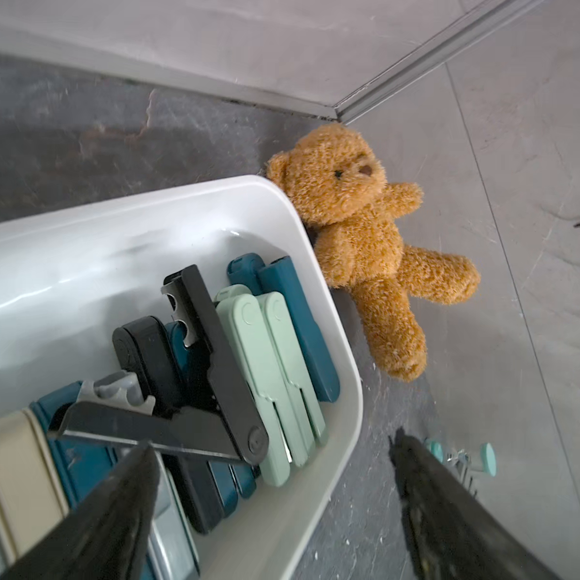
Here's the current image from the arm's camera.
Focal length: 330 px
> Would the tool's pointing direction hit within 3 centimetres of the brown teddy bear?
no
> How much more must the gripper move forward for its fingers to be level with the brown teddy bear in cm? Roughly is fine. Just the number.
33
